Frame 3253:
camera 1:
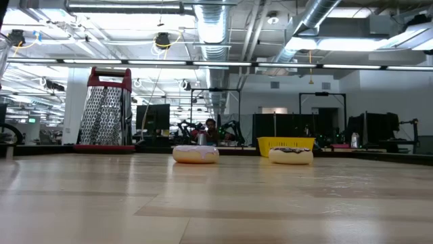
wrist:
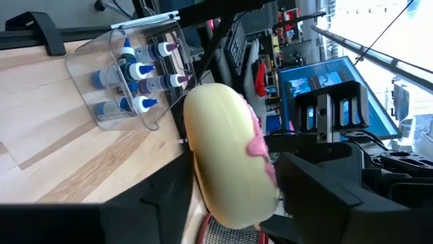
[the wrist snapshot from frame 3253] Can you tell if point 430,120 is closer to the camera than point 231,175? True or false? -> false
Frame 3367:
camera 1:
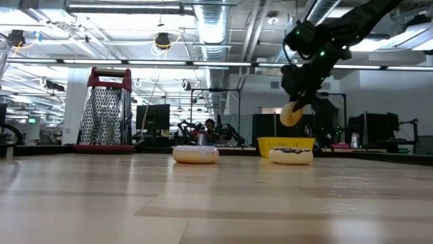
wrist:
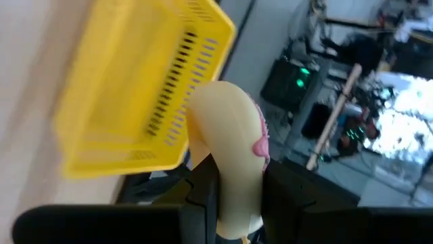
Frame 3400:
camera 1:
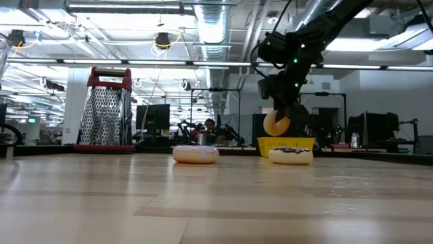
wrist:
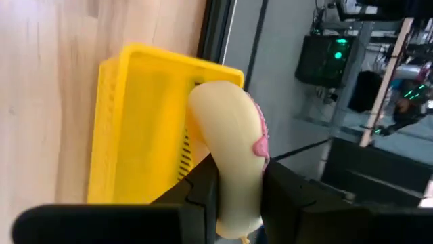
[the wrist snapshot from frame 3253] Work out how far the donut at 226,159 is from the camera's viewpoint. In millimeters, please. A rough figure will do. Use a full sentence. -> The distance between the lens and the donut at 226,159 is 93 mm.
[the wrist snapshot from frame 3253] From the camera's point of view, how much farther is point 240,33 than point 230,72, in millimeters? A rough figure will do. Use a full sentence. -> Subtracting the depth of point 230,72 from that of point 240,33 gives 243 mm.
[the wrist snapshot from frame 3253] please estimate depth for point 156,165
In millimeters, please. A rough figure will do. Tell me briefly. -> The range from the camera to point 156,165 is 538 mm.
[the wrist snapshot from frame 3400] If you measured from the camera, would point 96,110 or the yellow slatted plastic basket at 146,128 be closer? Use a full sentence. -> Of the two, point 96,110 and the yellow slatted plastic basket at 146,128, the one nearest the camera is point 96,110.
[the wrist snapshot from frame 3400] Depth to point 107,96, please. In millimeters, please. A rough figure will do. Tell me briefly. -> The camera sees point 107,96 at a depth of 135 mm.
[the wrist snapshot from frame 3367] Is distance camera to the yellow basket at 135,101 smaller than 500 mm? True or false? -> true
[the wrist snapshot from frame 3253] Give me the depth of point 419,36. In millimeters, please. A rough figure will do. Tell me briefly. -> In camera coordinates, point 419,36 has a depth of 3104 mm.
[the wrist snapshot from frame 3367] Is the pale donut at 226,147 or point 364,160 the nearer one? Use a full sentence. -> Of the two, the pale donut at 226,147 and point 364,160, the one nearest the camera is the pale donut at 226,147.
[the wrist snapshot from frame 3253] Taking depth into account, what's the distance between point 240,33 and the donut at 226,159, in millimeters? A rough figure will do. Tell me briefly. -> From point 240,33 to the donut at 226,159 it is 1310 mm.
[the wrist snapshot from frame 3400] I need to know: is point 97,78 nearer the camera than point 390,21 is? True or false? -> true
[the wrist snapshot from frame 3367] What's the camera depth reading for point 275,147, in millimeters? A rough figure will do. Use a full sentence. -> Seen from the camera, point 275,147 lies at a depth of 3039 mm.
